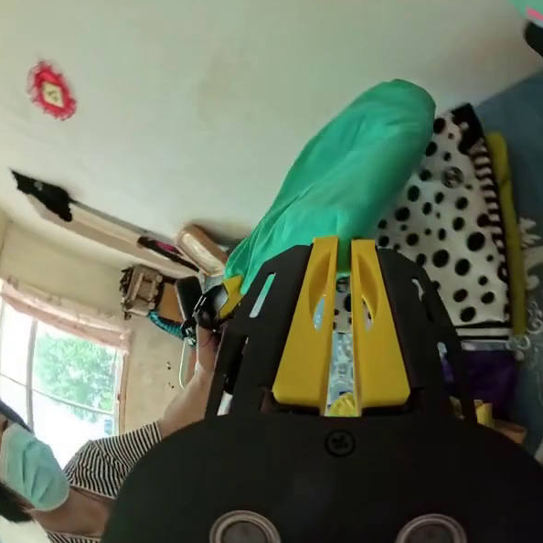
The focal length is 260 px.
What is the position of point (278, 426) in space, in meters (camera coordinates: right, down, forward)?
(0.000, 0.034, 0.053)

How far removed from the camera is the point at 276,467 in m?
0.046

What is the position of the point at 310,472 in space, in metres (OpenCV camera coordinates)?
(0.005, 0.041, 0.044)

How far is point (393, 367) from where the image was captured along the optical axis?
0.064 metres

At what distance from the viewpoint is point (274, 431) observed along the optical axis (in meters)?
0.052

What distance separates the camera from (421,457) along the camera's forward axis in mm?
39

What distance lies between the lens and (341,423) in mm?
50

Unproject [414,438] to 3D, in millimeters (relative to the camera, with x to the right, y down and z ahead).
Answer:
(28, 37, 43)

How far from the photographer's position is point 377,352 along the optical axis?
0.068 meters

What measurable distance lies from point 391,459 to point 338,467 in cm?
1.1

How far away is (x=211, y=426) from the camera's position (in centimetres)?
5.5

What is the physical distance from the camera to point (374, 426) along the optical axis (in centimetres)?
4.8

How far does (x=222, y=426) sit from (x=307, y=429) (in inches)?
0.77

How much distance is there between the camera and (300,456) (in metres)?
0.047
